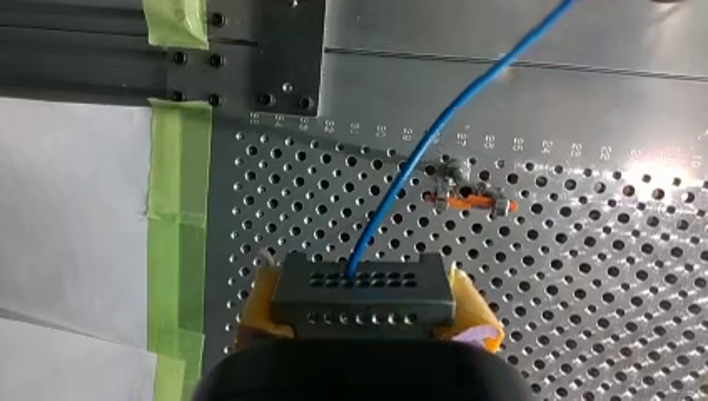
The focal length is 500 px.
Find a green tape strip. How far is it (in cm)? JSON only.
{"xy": [181, 119], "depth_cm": 40.1}
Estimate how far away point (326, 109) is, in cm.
38.2
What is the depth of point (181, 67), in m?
0.394
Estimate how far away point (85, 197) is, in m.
0.426
